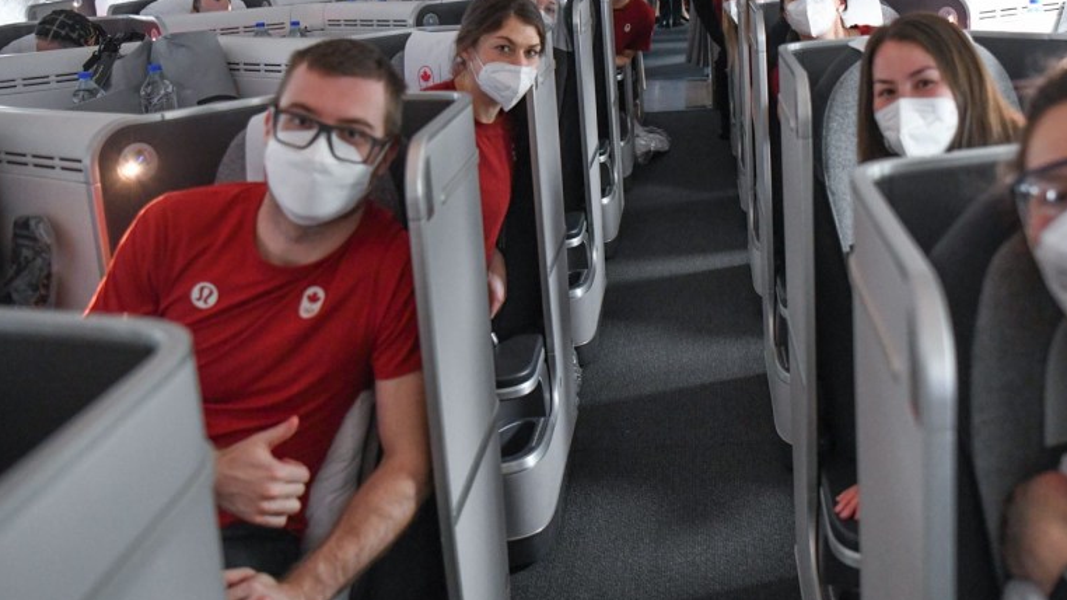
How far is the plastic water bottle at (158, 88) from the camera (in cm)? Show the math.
Opposite edges: (157, 62), (157, 112)
True span ≈ 17.9 cm
Apparent span = 112 − 62 = 50 px
Focal length ≈ 1110 px
Distance = focal length × true span ÷ apparent span = 1110 × 17.9 ÷ 50 = 397.4 cm
